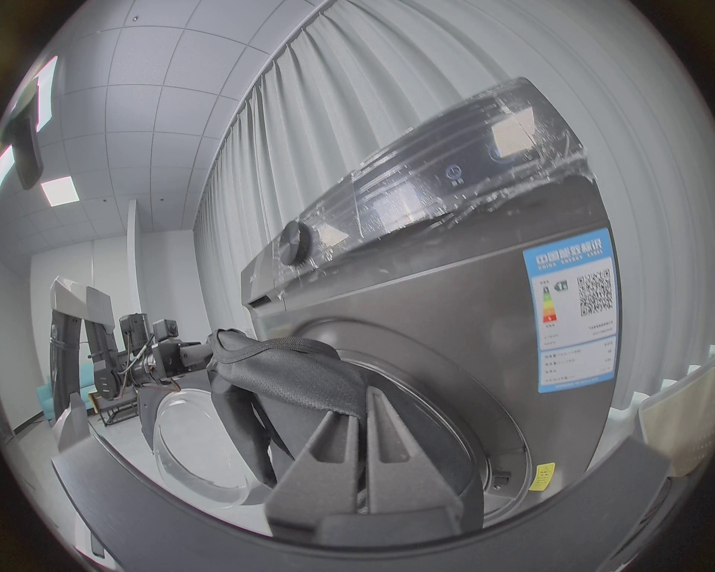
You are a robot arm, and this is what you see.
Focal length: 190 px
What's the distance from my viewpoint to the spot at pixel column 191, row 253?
The spot at pixel column 191, row 253 sits about 309.5 cm away.
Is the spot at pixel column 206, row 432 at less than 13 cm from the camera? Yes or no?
no
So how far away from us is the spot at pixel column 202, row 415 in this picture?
30.2 cm or so.
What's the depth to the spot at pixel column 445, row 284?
It's about 14.6 cm away.
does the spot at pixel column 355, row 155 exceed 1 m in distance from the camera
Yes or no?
no
